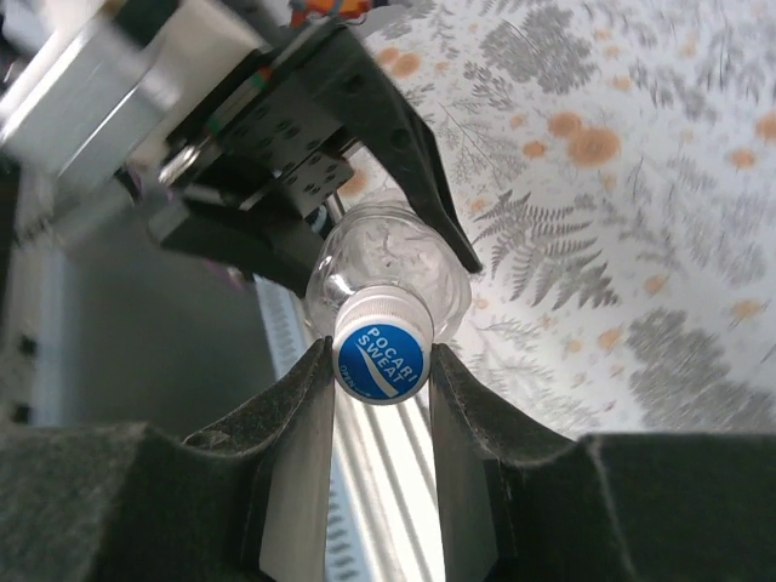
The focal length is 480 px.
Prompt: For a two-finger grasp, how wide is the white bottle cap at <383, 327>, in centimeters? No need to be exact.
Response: approximately 3 centimeters

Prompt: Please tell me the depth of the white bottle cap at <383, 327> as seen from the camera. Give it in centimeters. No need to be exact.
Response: approximately 13 centimeters

